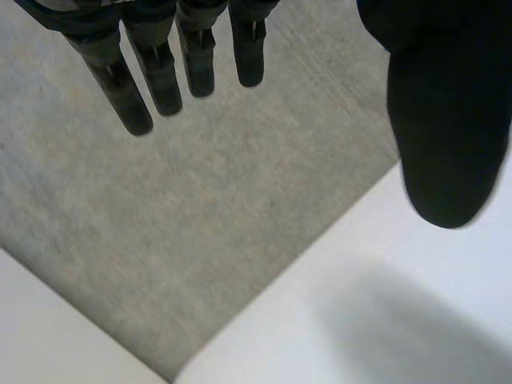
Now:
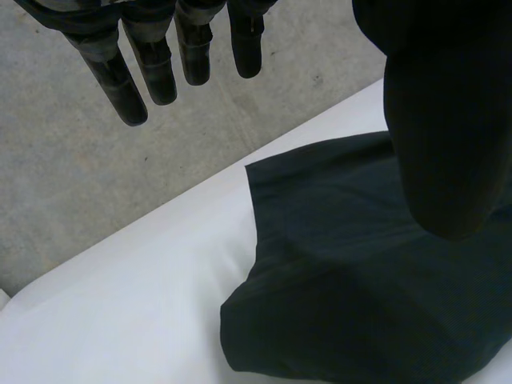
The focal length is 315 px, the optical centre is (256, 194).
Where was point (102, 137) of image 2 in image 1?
[221, 192]
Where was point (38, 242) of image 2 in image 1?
[183, 321]
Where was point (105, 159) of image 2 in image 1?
[229, 216]
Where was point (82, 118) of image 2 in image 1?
[196, 178]
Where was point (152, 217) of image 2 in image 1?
[297, 273]
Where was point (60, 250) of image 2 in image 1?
[206, 326]
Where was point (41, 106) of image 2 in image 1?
[155, 177]
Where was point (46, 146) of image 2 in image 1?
[168, 218]
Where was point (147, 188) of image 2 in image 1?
[282, 238]
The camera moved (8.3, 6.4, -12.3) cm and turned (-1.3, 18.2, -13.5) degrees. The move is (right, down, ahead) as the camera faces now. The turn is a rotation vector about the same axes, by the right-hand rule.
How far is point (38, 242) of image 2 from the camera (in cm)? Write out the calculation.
Same point in image 1: (183, 321)
Lens distortion: small
Corrected for the turn = (183, 321) rotated by (1.3, -18.2, 13.5) degrees = (34, 295)
Shift in y = 295 − 242 = 53 px
Pixels from centre = 295 − 194 = 101 px
Depth = (focal length × move down − pixels from centre × move ahead) ÷ shift = (315 × 6.4 − 101 × (-12.3)) ÷ 53 = (2016 − (-1242.3)) ÷ 53 = 3258.3 ÷ 53 = 61.5 cm
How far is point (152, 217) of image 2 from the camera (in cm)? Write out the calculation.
Same point in image 1: (297, 273)
Lens distortion: small
Corrected for the turn = (297, 273) rotated by (1.3, -18.2, 13.5) degrees = (178, 262)
Shift in y = 262 − 217 = 45 px
Pixels from centre = 262 − 194 = 68 px
Depth = (focal length × move down − pixels from centre × move ahead) ÷ shift = (315 × 6.4 − 68 × (-12.3)) ÷ 45 = (2016 − (-836.4)) ÷ 45 = 2852.4 ÷ 45 = 63.4 cm
